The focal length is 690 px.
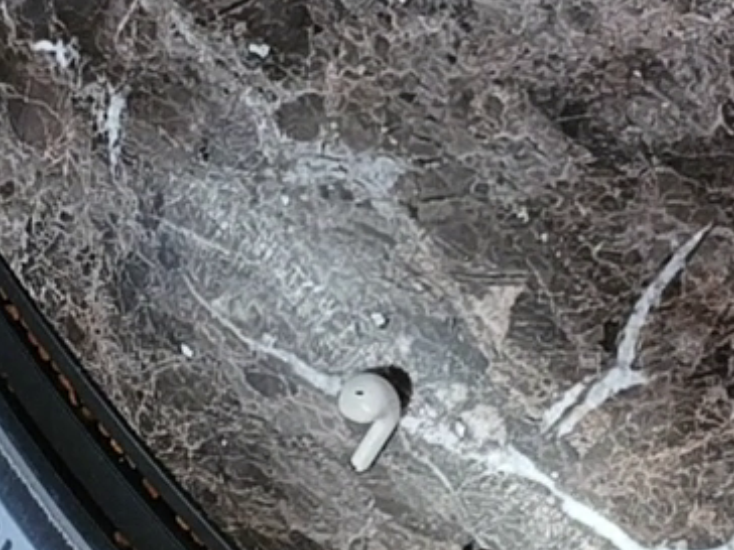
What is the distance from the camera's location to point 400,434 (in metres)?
0.206

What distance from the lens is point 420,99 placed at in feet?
0.655

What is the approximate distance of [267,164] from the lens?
21.8 centimetres

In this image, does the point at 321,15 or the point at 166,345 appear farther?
the point at 166,345

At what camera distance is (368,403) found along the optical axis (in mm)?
199

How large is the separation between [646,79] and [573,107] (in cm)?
2.2

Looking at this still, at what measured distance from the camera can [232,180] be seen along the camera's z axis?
22.3 cm

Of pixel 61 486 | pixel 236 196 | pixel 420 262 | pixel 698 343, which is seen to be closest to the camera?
pixel 698 343

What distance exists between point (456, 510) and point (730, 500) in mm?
82

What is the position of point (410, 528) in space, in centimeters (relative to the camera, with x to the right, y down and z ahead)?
(1.3, 7.9, 20.6)

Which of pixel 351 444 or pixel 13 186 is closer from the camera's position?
pixel 351 444

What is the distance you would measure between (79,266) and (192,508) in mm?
100

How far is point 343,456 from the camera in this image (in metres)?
0.213

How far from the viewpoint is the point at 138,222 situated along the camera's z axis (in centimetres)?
23.8

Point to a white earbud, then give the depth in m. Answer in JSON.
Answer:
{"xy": [370, 414], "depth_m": 0.199}

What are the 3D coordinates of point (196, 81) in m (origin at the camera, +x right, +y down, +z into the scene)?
(-0.059, -0.066, 0.227)

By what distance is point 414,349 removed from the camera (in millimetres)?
204

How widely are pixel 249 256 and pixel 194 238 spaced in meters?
0.022
